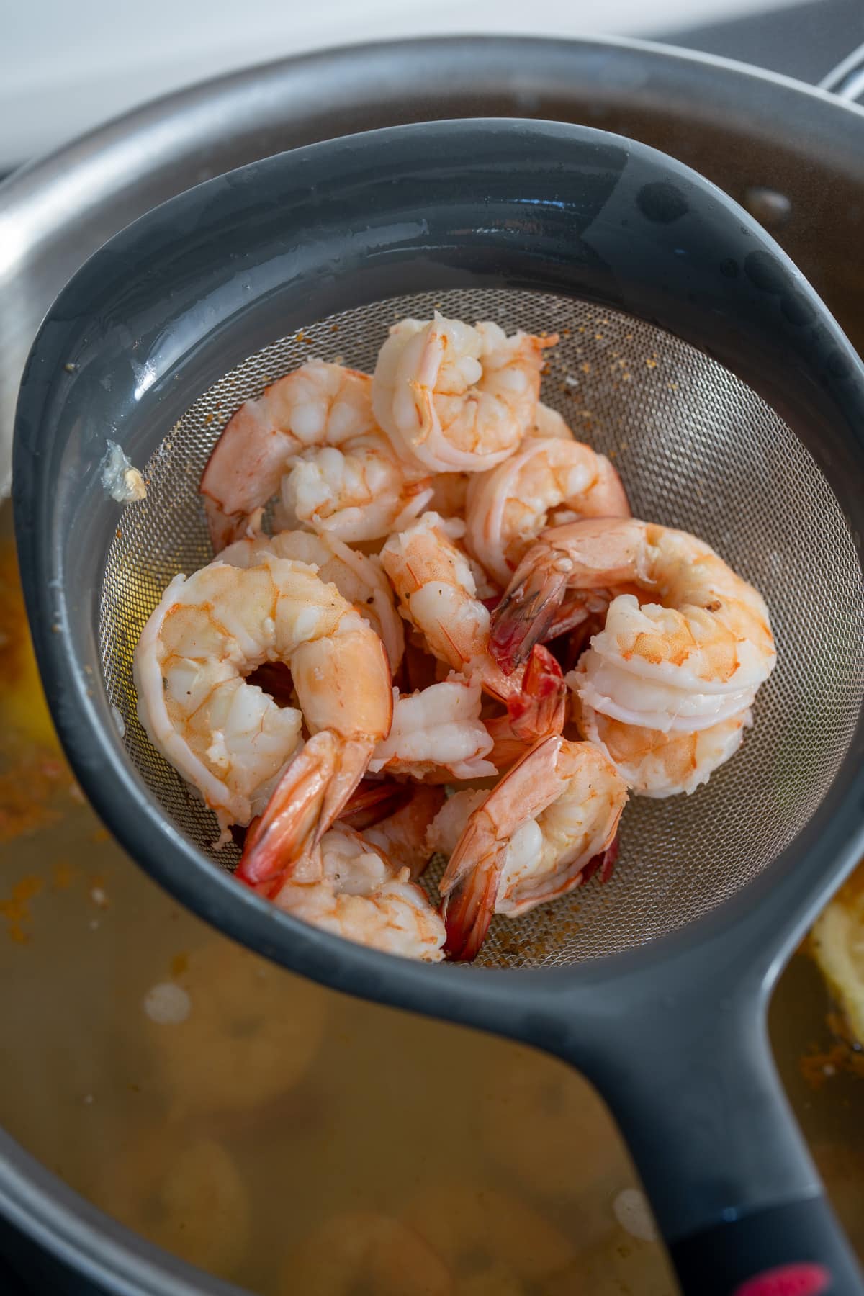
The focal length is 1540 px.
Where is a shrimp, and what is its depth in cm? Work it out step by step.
Pixel: (244, 714)
Edge pixels: (218, 561), (311, 839)
Apparent span = √((311 - 218)² + (839 - 561)²) = 293 px
Physical span ≈ 5.4 cm
Depth = focal length · physical span / apparent span = 1540 · 5.4 / 293 = 28.4 cm
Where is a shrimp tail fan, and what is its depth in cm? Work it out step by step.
Pixel: (526, 609)
Edge pixels: (502, 669), (547, 551)
Apparent span = √((547 - 502)² + (669 - 551)²) = 126 px
Physical span ≈ 2.4 cm
Depth = focal length · physical span / apparent span = 1540 · 2.4 / 126 = 29.3 cm
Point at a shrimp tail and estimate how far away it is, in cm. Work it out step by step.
Pixel: (303, 805)
Edge pixels: (245, 881), (353, 740)
Apparent span = √((353 - 245)² + (881 - 740)²) = 178 px
Physical span ≈ 3.1 cm
Depth = focal length · physical span / apparent span = 1540 · 3.1 / 178 = 26.8 cm
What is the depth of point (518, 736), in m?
0.300
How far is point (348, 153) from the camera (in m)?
0.289
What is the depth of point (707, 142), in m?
0.345
